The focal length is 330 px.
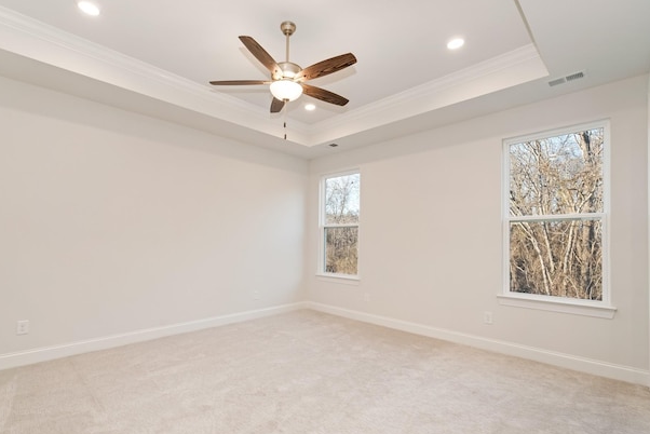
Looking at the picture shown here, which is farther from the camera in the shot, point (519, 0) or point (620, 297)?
point (620, 297)

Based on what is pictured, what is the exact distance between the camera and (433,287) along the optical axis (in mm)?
4168

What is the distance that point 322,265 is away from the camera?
5759mm

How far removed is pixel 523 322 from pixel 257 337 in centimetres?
300

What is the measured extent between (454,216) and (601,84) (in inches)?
73.8

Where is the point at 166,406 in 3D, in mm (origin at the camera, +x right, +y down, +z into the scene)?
(-1132, 1361, 2383)

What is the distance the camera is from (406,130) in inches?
174

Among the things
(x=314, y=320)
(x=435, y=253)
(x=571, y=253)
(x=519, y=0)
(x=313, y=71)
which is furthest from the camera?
(x=314, y=320)

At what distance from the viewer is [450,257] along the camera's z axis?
403 cm

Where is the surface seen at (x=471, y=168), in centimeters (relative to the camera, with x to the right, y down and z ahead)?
(176, -57, 392)

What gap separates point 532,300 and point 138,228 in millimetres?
4491

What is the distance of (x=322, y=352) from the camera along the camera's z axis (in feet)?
11.6

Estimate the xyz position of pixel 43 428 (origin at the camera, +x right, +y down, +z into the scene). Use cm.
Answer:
(-178, 134, 212)

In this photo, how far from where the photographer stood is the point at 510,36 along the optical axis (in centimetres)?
288

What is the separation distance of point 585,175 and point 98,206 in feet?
16.7

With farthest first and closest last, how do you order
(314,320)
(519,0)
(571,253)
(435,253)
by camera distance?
(314,320) > (435,253) > (571,253) > (519,0)

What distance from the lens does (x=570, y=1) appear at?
2.09 m

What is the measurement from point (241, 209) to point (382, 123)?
2.41m

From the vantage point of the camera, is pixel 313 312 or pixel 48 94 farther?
pixel 313 312

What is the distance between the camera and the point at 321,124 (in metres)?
5.09

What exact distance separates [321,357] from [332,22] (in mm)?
3136

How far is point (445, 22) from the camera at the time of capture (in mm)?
2742

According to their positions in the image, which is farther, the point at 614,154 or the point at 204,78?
the point at 204,78
